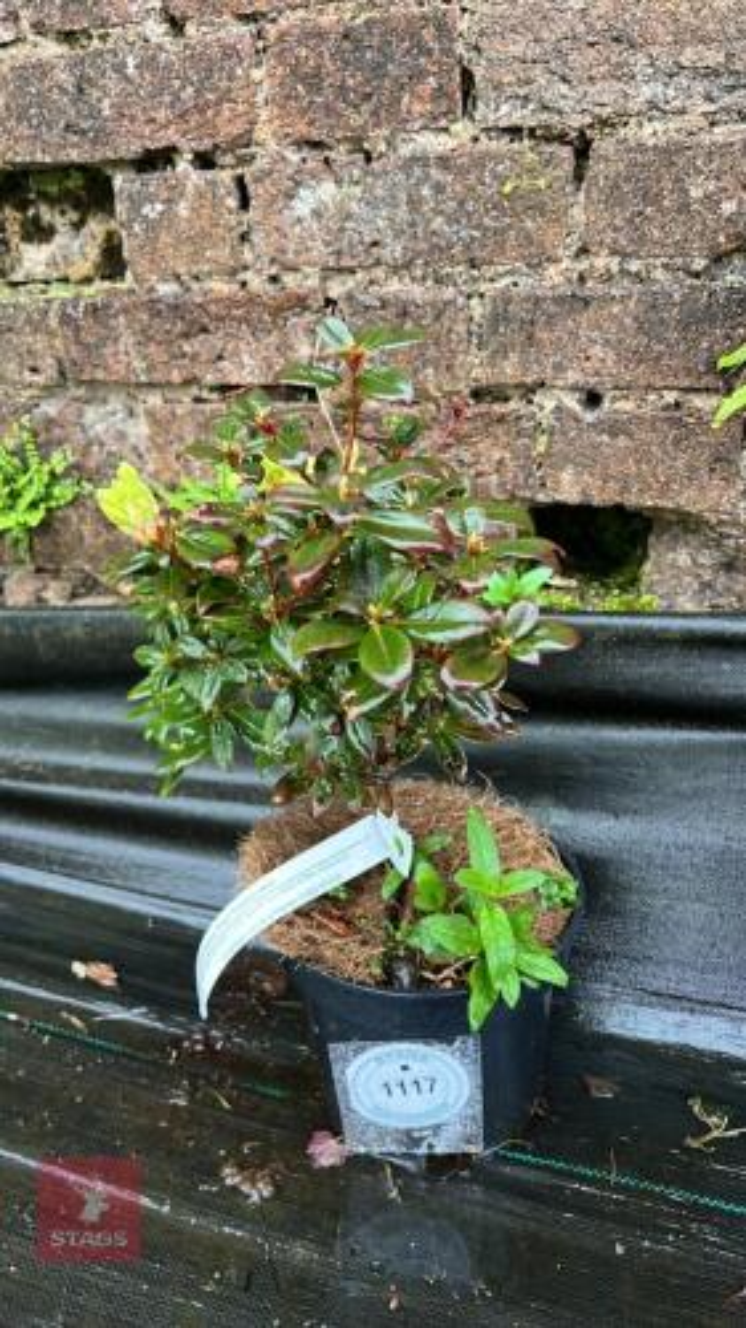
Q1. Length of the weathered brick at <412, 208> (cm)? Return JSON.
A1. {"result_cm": 21.6}

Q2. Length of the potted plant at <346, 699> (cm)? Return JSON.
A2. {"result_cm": 43.4}

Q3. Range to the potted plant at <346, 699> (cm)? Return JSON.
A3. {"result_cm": 94.6}

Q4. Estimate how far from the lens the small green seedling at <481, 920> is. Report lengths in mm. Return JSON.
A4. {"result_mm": 1012}

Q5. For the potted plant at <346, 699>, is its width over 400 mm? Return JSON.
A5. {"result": false}

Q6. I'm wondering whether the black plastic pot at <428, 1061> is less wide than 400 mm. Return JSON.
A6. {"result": true}

